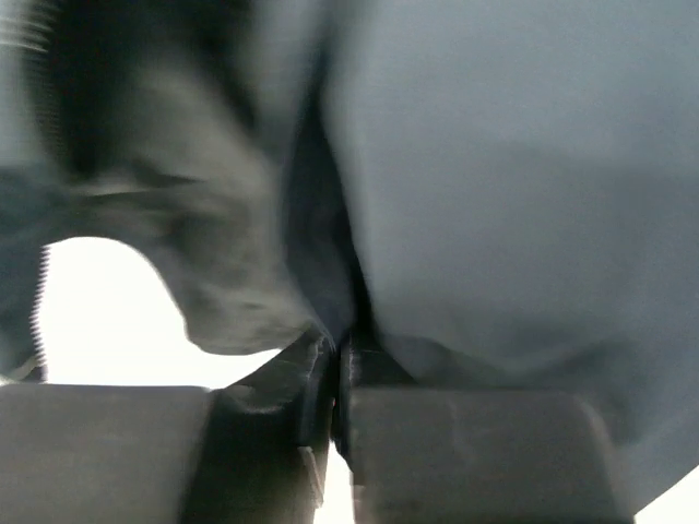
Distance, the point at column 370, row 504 to the point at column 510, row 404 (inches)?
0.5 inches

How far away from the viewer does the point at column 308, row 493 sit (inches)?
2.7 inches

Find the distance between the point at column 510, row 404 and the camera. (in inches)
1.4 inches

Estimate depth: the point at column 344, row 380. (in inches)
3.3 inches

The point at column 593, row 471 or the point at column 399, row 374, which one's closer?
the point at column 593, row 471

What is the depth value of the point at column 451, row 426 (inches)?
1.3 inches

